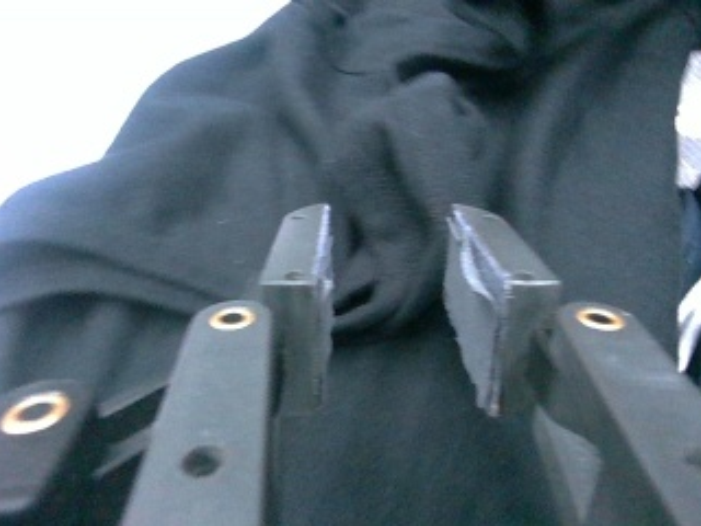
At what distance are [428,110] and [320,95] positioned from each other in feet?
0.185

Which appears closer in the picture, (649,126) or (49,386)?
(49,386)

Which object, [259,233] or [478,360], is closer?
[478,360]

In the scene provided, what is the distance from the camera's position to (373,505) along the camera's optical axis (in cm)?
11.9

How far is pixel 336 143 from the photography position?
0.176 meters

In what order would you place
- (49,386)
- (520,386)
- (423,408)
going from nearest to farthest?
(49,386), (520,386), (423,408)

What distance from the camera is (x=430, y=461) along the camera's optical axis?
12.4 centimetres

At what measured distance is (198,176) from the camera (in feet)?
0.611

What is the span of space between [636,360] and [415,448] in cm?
7.6

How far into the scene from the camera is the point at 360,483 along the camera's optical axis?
0.124 meters

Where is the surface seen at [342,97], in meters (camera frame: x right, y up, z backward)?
(-0.003, 0.070, -0.202)

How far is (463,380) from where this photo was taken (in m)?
0.138

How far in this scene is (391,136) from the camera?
0.162 meters

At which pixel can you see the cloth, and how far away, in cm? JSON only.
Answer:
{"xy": [386, 165], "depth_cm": 16.4}

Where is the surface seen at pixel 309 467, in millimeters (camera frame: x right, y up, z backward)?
(-11, -56, -131)

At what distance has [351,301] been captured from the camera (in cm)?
15.8

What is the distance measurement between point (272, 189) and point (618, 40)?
158 mm

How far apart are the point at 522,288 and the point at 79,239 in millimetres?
150
